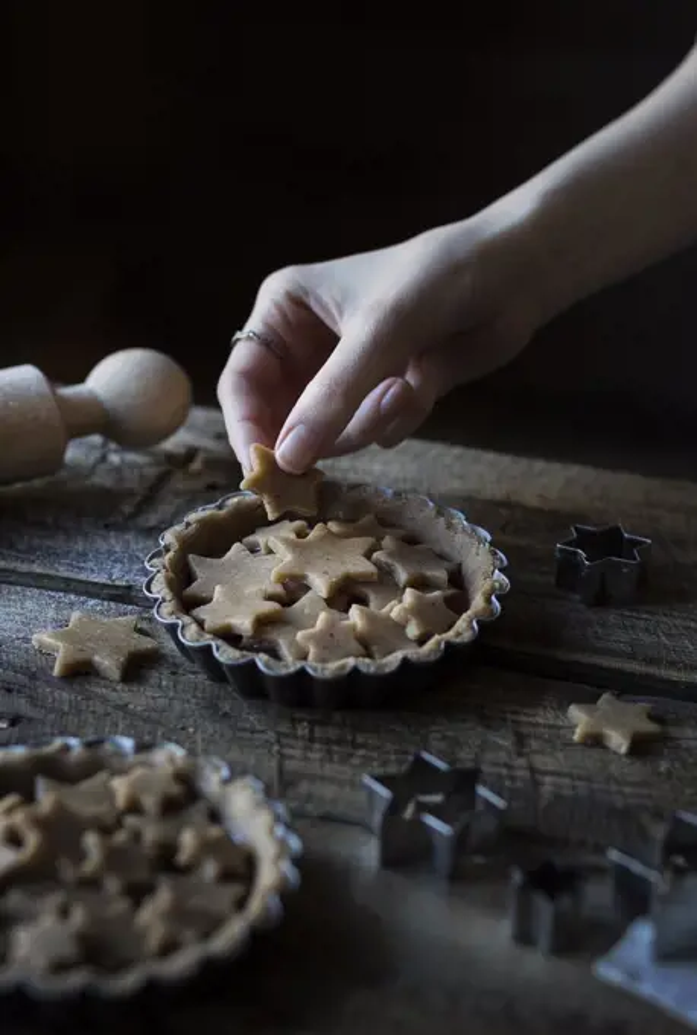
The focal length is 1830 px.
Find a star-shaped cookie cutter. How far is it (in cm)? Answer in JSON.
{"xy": [431, 815], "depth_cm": 57.3}
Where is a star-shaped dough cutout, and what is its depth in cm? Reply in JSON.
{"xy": [96, 646], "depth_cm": 64.1}
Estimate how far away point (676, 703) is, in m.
0.631
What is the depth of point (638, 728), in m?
0.609
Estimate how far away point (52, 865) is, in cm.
53.6
